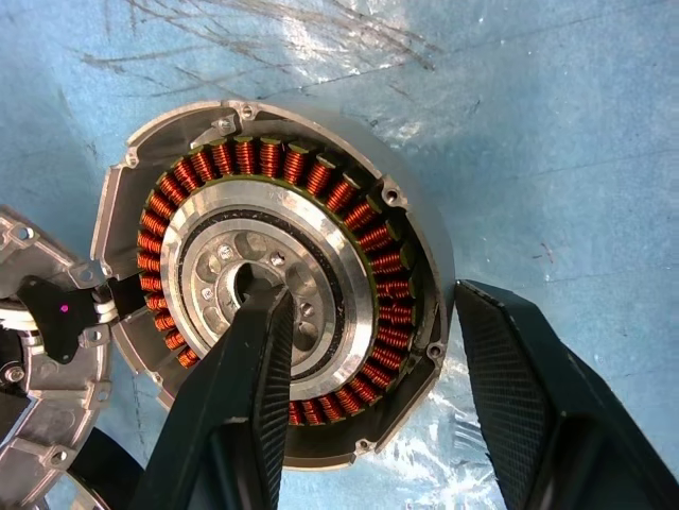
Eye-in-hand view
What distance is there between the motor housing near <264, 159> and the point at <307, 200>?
Straight-line distance, the motor housing near <264, 159> to the point at <307, 200>: 1.3 centimeters.
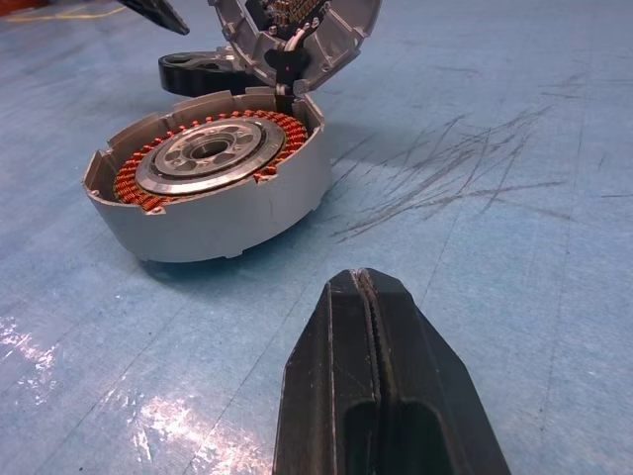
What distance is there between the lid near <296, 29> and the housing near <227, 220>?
Straight-line distance, the lid near <296, 29> to the housing near <227, 220>: 9.7 centimeters.
